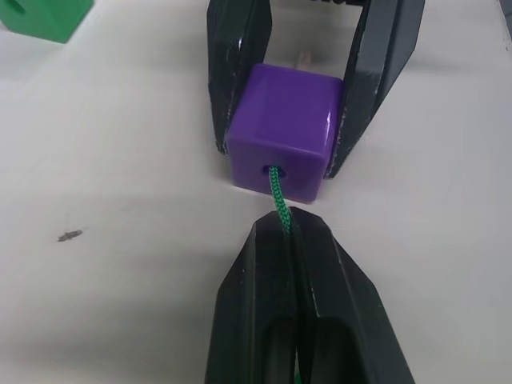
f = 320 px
the purple block real width:
2.8 centimeters
